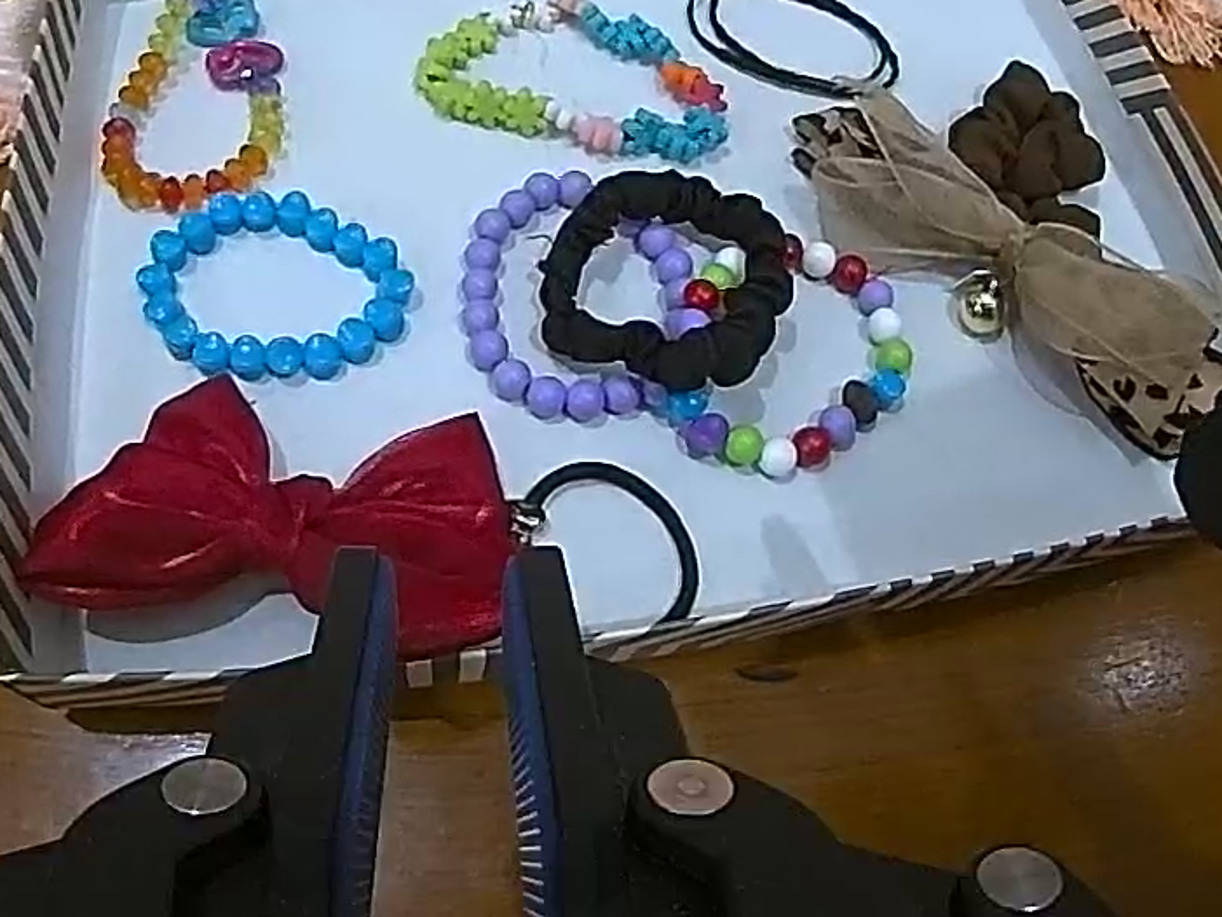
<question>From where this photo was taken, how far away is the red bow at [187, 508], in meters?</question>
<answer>Around 0.222 m.</answer>
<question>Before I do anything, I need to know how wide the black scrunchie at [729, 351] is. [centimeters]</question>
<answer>It's about 5.8 cm across.</answer>
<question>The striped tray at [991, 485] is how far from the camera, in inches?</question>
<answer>Roughly 9.6 in from the viewpoint.</answer>
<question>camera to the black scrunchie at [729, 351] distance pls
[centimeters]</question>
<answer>Roughly 23.6 cm.</answer>
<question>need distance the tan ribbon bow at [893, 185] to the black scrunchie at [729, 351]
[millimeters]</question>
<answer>About 72 mm.</answer>
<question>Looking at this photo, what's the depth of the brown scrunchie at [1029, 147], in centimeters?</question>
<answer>About 27.5 cm.</answer>
